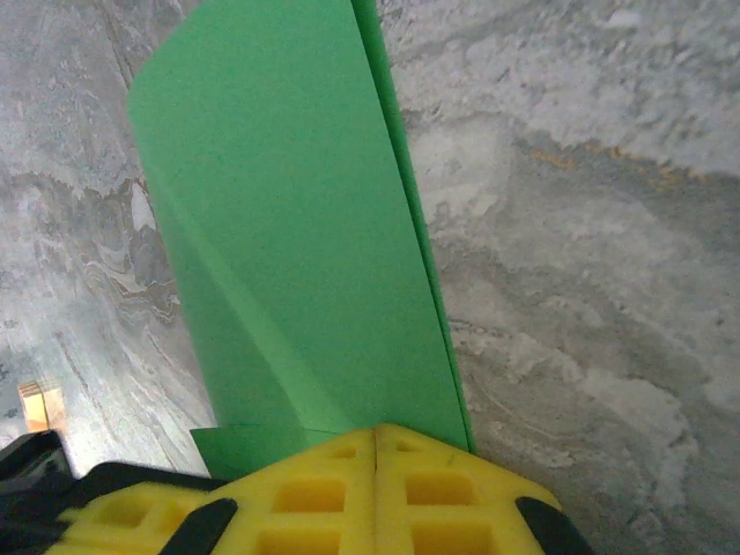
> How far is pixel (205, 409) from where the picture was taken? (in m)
0.160 metres.
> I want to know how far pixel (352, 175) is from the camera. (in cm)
8.6 centimetres.
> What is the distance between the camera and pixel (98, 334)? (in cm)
24.4 centimetres.
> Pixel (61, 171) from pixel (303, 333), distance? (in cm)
20.3 centimetres.
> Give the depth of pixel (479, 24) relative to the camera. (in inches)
2.5 inches.
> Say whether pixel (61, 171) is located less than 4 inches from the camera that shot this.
No.
